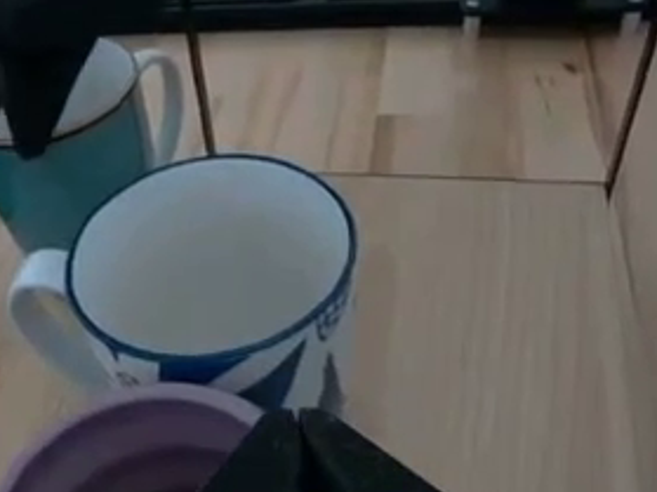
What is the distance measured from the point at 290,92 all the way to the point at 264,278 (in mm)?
361

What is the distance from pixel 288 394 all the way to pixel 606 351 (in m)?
0.172

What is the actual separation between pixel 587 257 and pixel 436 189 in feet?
0.268

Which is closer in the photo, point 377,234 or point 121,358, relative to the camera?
point 121,358

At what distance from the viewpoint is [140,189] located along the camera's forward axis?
0.235 meters

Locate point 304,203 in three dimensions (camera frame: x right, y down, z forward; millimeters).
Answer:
(-8, -12, 229)

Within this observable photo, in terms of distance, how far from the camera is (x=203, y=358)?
0.186m

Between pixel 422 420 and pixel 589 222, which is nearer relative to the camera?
pixel 422 420

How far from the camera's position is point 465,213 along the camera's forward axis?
1.269 feet

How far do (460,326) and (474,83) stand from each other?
0.261 m

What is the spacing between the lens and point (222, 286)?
21.2 centimetres

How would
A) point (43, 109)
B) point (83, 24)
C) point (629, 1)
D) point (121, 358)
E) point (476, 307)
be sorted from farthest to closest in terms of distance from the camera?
1. point (629, 1)
2. point (476, 307)
3. point (43, 109)
4. point (83, 24)
5. point (121, 358)

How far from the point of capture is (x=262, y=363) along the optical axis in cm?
19.1

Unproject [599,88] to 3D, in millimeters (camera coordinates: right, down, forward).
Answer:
(175, -102, 534)

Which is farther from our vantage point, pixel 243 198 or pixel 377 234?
pixel 377 234

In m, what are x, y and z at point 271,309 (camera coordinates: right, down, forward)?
(-0.016, 0.017, 0.205)

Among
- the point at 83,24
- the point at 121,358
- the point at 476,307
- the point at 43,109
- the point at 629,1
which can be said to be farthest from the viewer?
the point at 629,1

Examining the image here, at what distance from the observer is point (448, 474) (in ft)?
0.928

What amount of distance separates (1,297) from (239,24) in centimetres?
31.4

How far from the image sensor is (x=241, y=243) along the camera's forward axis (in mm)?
223

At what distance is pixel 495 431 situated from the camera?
0.296 meters

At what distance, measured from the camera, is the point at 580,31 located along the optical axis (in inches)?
23.06

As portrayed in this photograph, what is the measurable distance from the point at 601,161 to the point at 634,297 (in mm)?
110
